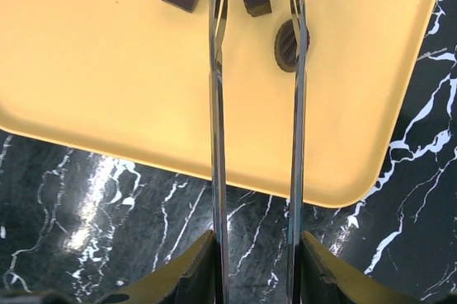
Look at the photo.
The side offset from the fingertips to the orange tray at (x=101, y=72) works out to 115 millimetres to the left.
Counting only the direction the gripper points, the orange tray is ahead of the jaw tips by 140 millimetres.
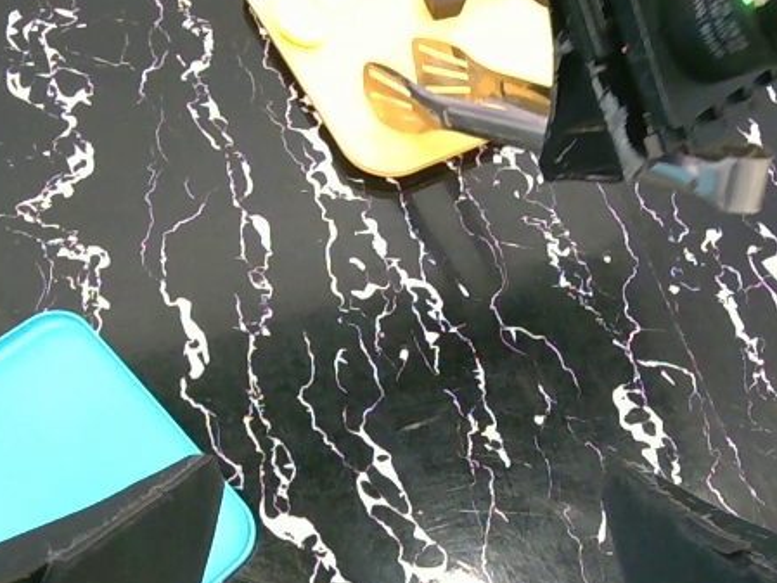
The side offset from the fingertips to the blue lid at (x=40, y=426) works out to 207 millimetres to the left.
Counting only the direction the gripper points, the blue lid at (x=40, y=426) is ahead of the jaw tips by 141 millimetres.
